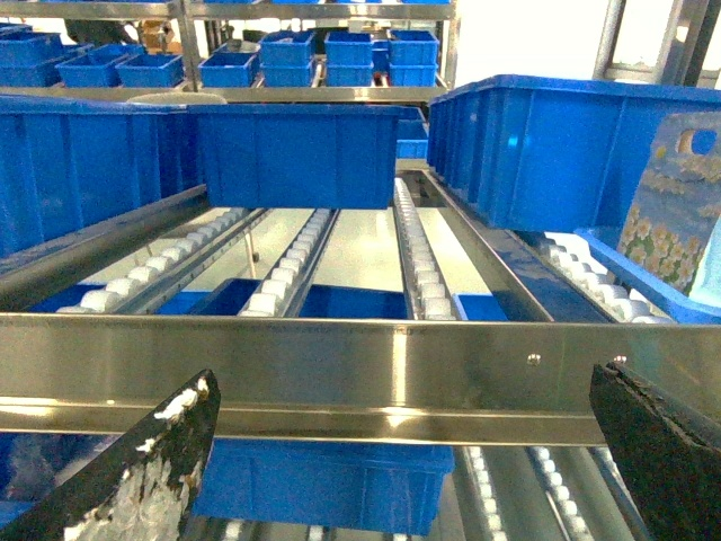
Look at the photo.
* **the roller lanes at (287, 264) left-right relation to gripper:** left
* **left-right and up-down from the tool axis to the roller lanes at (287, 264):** left: 10.1 centimetres / down: 17.1 centimetres
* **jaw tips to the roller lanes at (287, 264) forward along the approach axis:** 37.5 centimetres
